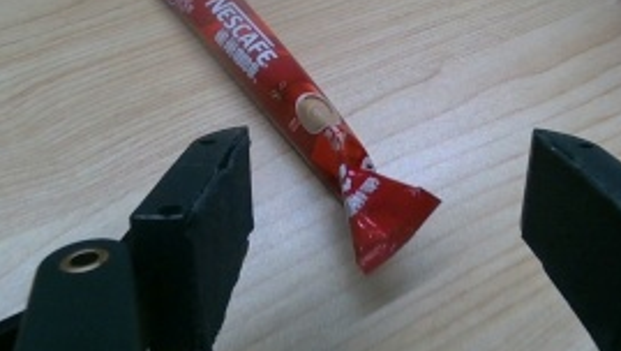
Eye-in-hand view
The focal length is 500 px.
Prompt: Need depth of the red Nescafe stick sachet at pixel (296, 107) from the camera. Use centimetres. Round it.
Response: about 15 centimetres

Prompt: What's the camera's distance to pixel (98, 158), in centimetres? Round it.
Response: about 15 centimetres

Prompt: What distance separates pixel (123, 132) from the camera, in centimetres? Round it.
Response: about 16 centimetres

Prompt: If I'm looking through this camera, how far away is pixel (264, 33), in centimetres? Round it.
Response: about 17 centimetres

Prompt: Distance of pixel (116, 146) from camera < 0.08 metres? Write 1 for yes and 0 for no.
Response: 0

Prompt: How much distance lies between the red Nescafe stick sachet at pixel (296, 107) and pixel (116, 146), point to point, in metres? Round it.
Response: about 0.06 metres

